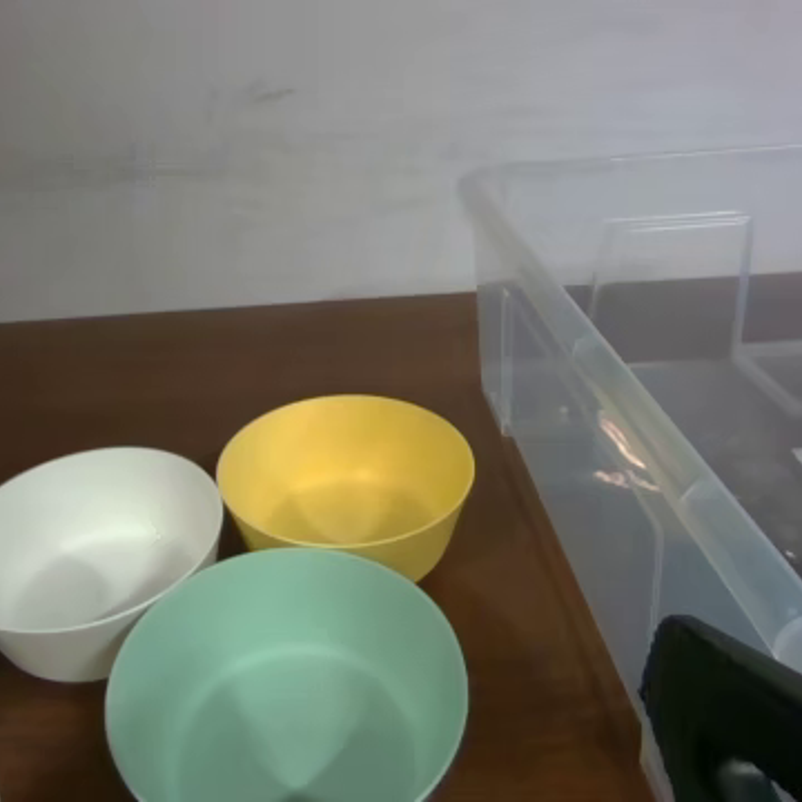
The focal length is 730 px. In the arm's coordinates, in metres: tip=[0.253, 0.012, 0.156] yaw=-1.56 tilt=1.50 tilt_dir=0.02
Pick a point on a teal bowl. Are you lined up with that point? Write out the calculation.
Teal bowl: at (286, 700)
Where the gripper would land if it went straight down: below the image
Error right in the image ≈ -0.020 m
Error up in the image ≈ 0.118 m
Image right, in the arm's axes = (cos(yaw), sin(yaw)) = (cos(-1.56), sin(-1.56)) = (0.011, -1.000)
Image up, in the arm's axes = (-sin(yaw), cos(yaw)) = (1.000, 0.011)
Move = error right * image right + error up * image up = -0.020 * (0.011, -1.000) + 0.118 * (1.000, 0.011) = (0.118, 0.021) m
Target = tip + move = (0.253, 0.012) + (0.118, 0.021) = (0.371, 0.033) m
Distance to move = sqrt(0.118^2 + 0.021^2) = 0.120 m
Lined up (within 0.02 m)? 0.120 >= 0.02, so no
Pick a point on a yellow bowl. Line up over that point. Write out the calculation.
Yellow bowl: at (348, 468)
Where the gripper would land if it went straight down: below the image
Error right in the image ≈ 0.011 m
Error up in the image ≈ 0.260 m
Image right, in the arm's axes = (cos(yaw), sin(yaw)) = (cos(-1.56), sin(-1.56)) = (0.011, -1.000)
Image up, in the arm's axes = (-sin(yaw), cos(yaw)) = (1.000, 0.011)
Move = error right * image right + error up * image up = 0.011 * (0.011, -1.000) + 0.260 * (1.000, 0.011) = (0.260, -0.008) m
Target = tip + move = (0.253, 0.012) + (0.260, -0.008) = (0.513, 0.004) m
Distance to move = sqrt(0.260^2 + (-0.008)^2) = 0.260 m
Lined up before the move (within 0.02 m)? 0.260 >= 0.02, so no
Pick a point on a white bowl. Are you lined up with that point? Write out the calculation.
White bowl: at (92, 533)
Where the gripper would land if it went straight down: below the image
Error right in the image ≈ -0.121 m
Error up in the image ≈ 0.216 m
Image right, in the arm's axes = (cos(yaw), sin(yaw)) = (cos(-1.56), sin(-1.56)) = (0.011, -1.000)
Image up, in the arm's axes = (-sin(yaw), cos(yaw)) = (1.000, 0.011)
Move = error right * image right + error up * image up = -0.121 * (0.011, -1.000) + 0.216 * (1.000, 0.011) = (0.215, 0.123) m
Target = tip + move = (0.253, 0.012) + (0.215, 0.123) = (0.468, 0.135) m
Distance to move = sqrt(0.215^2 + 0.123^2) = 0.248 m
Lined up (within 0.02 m)? 0.248 >= 0.02, so no
